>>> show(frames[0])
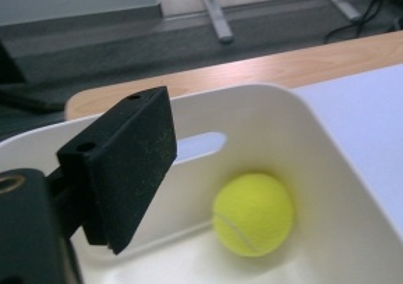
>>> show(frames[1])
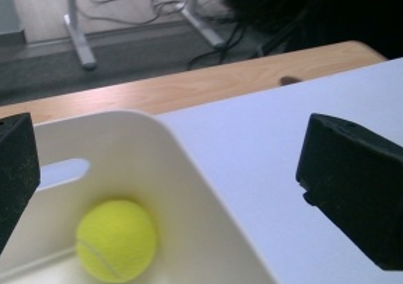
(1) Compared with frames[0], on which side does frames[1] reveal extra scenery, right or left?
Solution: right
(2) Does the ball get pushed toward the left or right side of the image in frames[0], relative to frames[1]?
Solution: right
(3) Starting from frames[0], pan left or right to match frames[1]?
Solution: right
